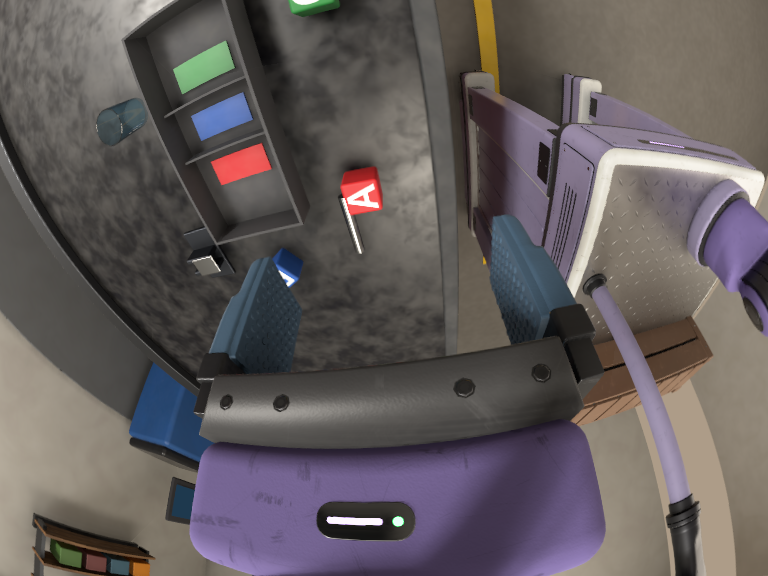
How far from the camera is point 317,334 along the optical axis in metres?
0.647

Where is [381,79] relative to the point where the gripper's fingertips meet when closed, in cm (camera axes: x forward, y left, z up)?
(16.0, 0.3, 23.7)

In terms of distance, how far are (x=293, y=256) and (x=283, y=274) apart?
0.132 ft

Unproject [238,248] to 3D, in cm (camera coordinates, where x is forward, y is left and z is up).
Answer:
(46.9, 25.1, 6.8)

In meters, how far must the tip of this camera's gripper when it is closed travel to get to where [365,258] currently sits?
0.364

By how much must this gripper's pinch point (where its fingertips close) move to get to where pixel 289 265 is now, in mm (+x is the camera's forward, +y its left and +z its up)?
(328, 152, 27)

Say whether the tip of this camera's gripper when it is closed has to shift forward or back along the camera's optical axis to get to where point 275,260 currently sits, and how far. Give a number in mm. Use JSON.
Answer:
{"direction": "forward", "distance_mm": 324}

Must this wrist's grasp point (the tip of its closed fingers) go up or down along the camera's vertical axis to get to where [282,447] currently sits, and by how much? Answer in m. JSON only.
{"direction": "down", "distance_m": 0.046}

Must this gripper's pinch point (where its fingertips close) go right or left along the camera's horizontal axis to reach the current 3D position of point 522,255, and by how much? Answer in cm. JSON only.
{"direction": "right", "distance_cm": 4.6}

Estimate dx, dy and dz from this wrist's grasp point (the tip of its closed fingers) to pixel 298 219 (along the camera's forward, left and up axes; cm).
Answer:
(24.5, 11.4, 8.2)

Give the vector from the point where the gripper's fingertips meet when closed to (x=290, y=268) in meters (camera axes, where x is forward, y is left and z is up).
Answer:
(0.327, 0.150, 0.022)

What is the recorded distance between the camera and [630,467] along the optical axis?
74.04 inches

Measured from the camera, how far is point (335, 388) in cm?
6.6

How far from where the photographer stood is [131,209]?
1.280ft

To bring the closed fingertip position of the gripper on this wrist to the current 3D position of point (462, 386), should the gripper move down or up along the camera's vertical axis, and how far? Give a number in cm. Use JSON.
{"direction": "down", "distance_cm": 3.0}

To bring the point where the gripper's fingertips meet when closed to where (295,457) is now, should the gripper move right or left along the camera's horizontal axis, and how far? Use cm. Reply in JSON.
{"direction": "left", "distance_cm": 2.0}

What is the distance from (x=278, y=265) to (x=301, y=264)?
49mm

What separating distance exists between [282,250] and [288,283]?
0.180 ft

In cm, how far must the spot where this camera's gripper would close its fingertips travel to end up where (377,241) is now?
34.2

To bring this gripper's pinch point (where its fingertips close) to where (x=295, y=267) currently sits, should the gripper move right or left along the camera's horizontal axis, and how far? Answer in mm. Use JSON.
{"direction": "left", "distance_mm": 144}
